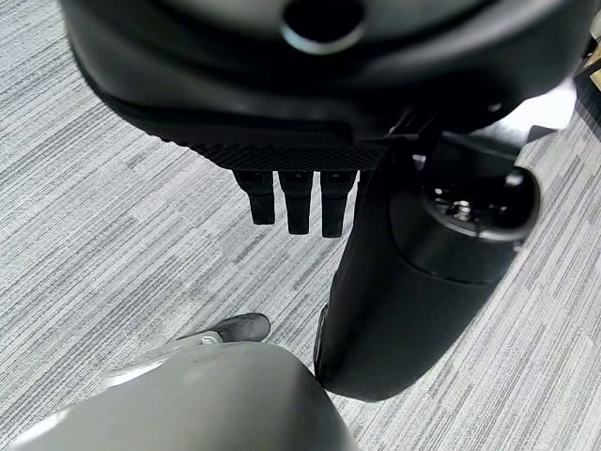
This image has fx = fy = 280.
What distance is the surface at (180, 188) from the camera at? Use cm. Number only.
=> 57
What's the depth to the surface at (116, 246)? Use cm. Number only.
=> 53
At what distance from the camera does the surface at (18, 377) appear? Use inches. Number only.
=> 19
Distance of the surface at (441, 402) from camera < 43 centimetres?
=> No
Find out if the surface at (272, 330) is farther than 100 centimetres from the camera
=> No
